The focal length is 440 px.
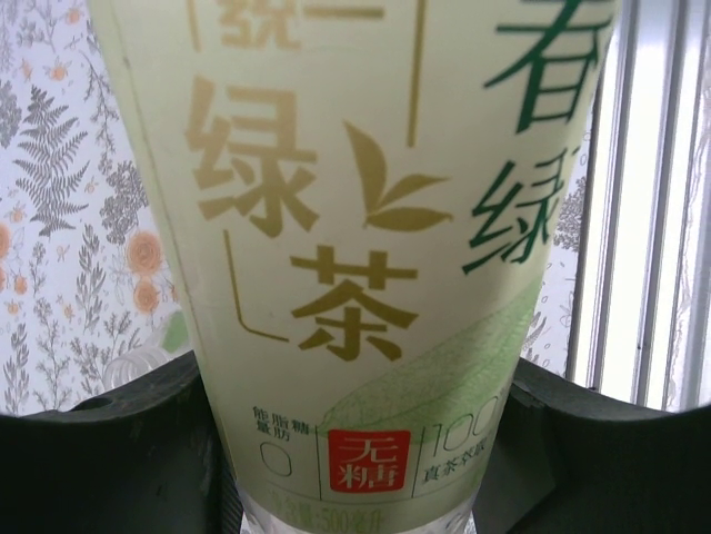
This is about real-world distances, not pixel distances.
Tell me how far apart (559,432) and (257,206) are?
5.9 centimetres

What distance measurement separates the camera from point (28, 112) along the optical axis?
45.3cm

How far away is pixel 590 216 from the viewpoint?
1.031 feet

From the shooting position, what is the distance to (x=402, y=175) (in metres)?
0.046

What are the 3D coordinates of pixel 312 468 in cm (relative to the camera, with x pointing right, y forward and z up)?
(-0.6, 7.1, -3.3)

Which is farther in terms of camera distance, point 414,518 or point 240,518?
point 240,518

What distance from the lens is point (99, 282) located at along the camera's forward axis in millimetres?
432

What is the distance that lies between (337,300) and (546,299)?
30.8cm

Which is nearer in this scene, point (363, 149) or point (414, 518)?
point (363, 149)

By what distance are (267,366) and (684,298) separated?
34.1cm

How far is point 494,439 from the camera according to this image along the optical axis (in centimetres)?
9.3

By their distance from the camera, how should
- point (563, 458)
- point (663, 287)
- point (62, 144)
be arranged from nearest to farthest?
point (563, 458), point (663, 287), point (62, 144)

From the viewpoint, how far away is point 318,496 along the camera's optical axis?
7.5 centimetres

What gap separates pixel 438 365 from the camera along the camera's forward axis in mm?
61

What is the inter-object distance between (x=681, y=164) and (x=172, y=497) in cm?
36.1

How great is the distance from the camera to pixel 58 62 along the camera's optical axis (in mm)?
441

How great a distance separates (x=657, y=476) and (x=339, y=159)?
0.171 feet

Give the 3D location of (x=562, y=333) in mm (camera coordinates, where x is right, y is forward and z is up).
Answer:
(157, 321, -48)

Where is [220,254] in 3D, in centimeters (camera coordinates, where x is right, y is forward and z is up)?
(-1.6, 5.4, 0.2)

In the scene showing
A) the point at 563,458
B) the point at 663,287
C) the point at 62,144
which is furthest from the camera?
the point at 62,144

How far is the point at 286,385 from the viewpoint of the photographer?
0.204 ft

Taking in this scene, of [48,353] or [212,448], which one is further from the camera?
[48,353]

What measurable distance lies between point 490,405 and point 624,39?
1.127ft
